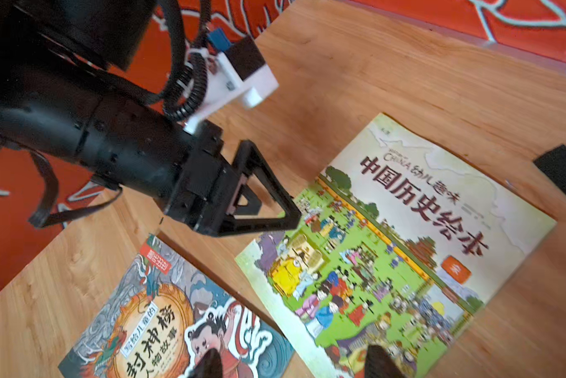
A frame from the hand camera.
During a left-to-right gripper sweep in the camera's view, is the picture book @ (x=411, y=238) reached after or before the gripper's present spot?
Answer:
After.
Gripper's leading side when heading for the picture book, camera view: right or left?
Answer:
Right.
